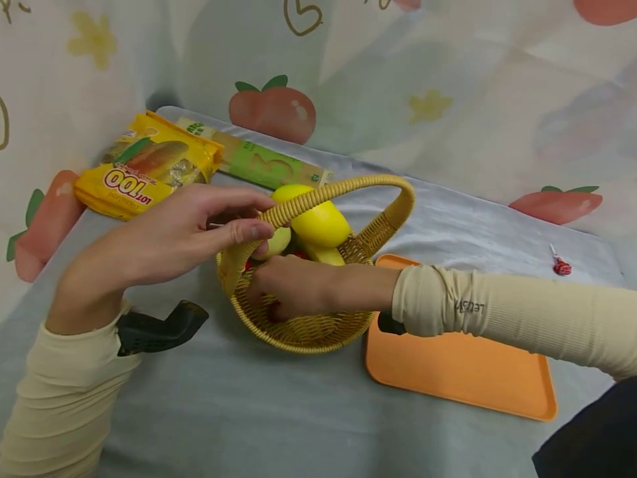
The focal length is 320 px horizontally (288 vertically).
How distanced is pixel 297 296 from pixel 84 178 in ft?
1.098

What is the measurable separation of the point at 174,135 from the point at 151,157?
53 millimetres

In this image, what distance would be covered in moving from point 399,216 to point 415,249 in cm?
22.8

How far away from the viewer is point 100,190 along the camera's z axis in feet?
1.318

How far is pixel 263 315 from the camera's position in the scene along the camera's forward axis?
421mm

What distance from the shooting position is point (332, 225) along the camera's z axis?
436mm

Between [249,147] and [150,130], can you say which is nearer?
[150,130]

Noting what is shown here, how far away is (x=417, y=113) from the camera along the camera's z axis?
1.724ft

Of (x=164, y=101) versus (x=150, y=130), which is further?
(x=164, y=101)

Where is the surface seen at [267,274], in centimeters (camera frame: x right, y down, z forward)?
(-5.1, 3.9, 31.6)

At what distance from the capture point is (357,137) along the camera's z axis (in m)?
0.586

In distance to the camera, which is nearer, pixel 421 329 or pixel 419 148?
pixel 421 329

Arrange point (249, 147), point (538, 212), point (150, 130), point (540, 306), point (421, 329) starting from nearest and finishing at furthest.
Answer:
point (540, 306) < point (421, 329) < point (150, 130) < point (249, 147) < point (538, 212)

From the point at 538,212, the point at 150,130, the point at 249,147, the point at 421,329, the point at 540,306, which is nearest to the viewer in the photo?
the point at 540,306

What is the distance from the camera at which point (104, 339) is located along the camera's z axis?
21.3 centimetres

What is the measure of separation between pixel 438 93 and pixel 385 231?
0.271m

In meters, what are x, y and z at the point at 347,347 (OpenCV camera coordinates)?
(0.040, 0.168, 0.447)

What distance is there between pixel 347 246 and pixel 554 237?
51.2 cm

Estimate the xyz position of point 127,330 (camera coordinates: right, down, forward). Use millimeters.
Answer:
(-139, 74, 224)

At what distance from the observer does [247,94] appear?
53.1cm

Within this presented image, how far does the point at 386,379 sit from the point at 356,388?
0.046m

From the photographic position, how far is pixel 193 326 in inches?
9.86

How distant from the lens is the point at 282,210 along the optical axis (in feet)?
0.794
